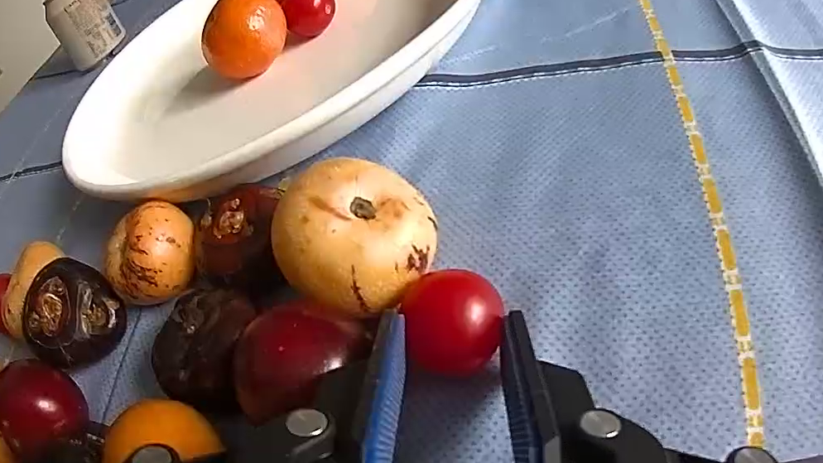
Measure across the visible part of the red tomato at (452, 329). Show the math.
Physical span ≈ 2.6 cm
Edges: (452, 269), (452, 377)
Span in pixels = 377 − 269 = 108 px
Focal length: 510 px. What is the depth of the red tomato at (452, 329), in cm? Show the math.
Distance = focal length × physical span ÷ span in pixels = 510 × 2.6 ÷ 108 = 12.3 cm
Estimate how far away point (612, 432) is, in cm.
7.1
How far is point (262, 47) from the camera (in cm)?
23.7
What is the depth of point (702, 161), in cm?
15.6
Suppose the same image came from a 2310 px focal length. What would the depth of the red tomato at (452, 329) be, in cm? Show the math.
Distance = focal length × physical span ÷ span in pixels = 2310 × 2.6 ÷ 108 = 55.6 cm
